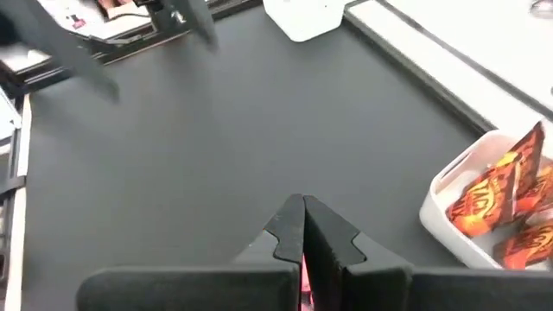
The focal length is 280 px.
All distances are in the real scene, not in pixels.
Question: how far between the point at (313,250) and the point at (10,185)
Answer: 0.630 meters

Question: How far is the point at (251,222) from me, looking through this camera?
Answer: 0.403 meters

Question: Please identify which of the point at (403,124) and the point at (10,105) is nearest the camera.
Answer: the point at (403,124)

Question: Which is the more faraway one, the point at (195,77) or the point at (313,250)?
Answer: the point at (195,77)

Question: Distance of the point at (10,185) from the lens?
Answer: 0.489 meters

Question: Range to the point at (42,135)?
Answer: 0.557 meters

